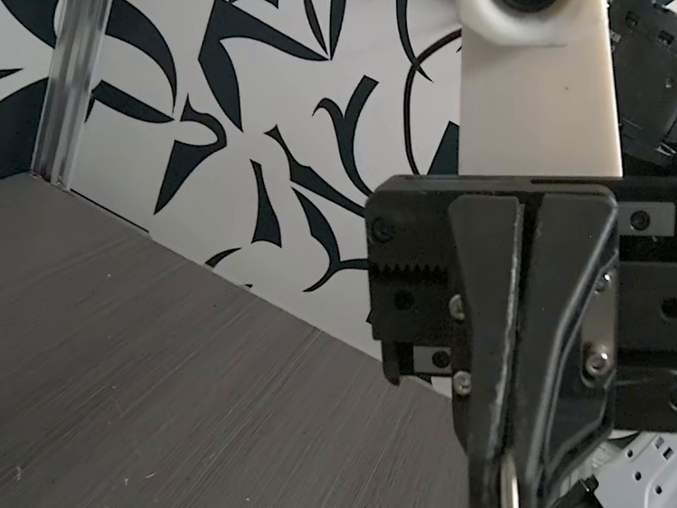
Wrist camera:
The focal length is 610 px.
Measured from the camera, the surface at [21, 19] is eight hundred twenty millimetres away.
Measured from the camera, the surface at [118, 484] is five hundred seventy-one millimetres away.
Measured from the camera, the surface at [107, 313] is seven hundred thirty-seven millimetres away.
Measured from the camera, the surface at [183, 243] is nine hundred forty-five millimetres away.
